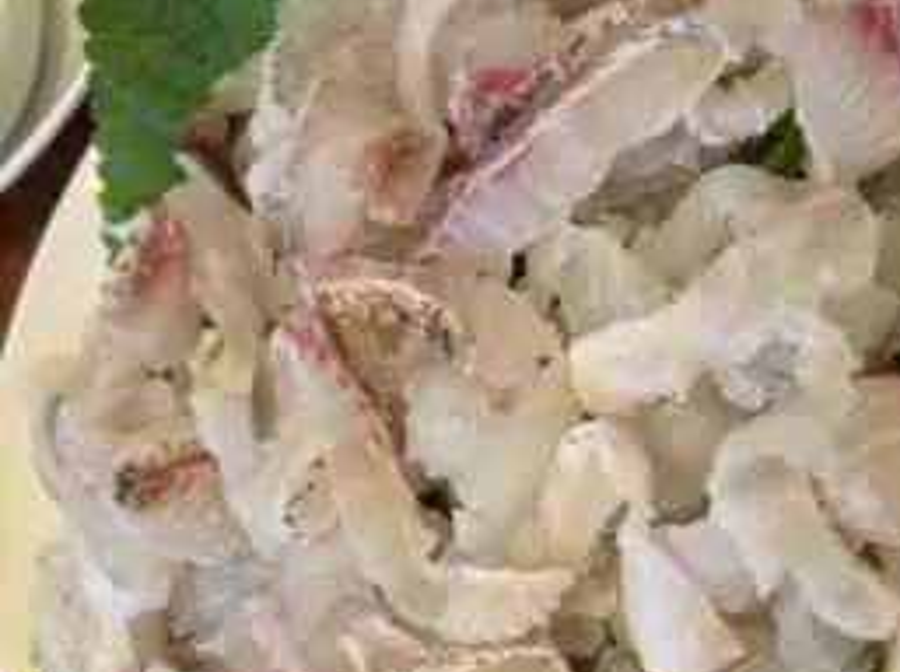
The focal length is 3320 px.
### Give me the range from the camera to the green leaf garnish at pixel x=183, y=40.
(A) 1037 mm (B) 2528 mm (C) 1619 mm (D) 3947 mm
(A) 1037 mm

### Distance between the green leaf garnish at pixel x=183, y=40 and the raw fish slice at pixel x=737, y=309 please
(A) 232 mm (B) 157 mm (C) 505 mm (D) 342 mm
(A) 232 mm

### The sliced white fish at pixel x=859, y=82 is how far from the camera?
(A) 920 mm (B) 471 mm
(A) 920 mm

